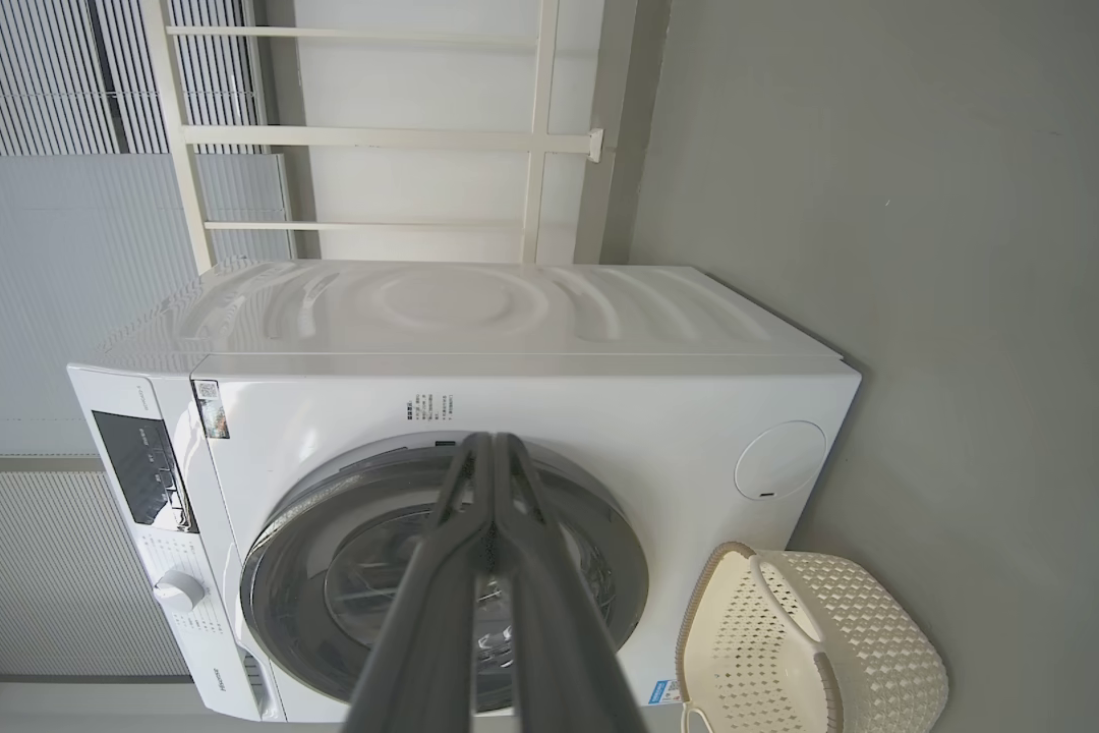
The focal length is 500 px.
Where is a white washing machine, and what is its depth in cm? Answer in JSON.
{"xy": [286, 398], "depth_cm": 46.4}
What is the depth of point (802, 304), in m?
0.600
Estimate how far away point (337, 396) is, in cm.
46.5
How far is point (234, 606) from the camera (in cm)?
60.0
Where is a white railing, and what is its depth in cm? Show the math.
Position in the image: (186, 135)
Edges: (167, 136), (548, 125)
Size in pixels = √((548 - 167)² + (136 - 125)²) = 381 px
Real size ≈ 74.6 cm
Depth = focal length × real size / size in pixels = 500 × 74.6 / 381 = 97.9 cm
